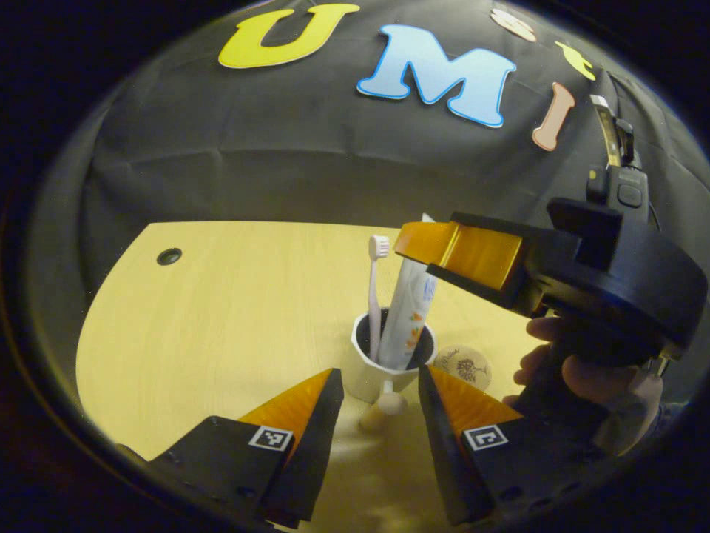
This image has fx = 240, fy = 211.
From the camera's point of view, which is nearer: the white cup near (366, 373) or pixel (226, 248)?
white cup near (366, 373)
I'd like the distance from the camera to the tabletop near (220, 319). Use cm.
29.2
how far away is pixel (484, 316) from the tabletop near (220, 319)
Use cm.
44.7
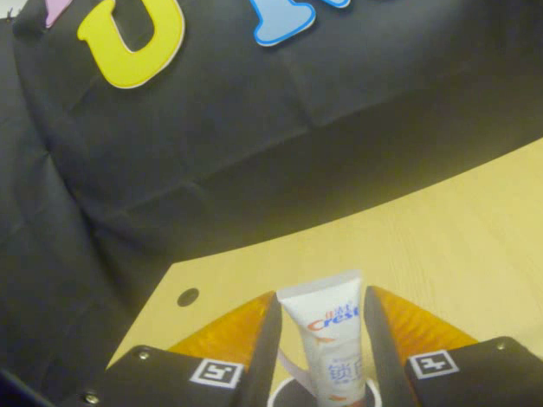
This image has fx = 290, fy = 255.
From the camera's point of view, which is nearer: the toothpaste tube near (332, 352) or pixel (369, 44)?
toothpaste tube near (332, 352)
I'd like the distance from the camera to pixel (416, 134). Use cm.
40.1
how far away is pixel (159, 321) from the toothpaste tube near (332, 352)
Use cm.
41.7
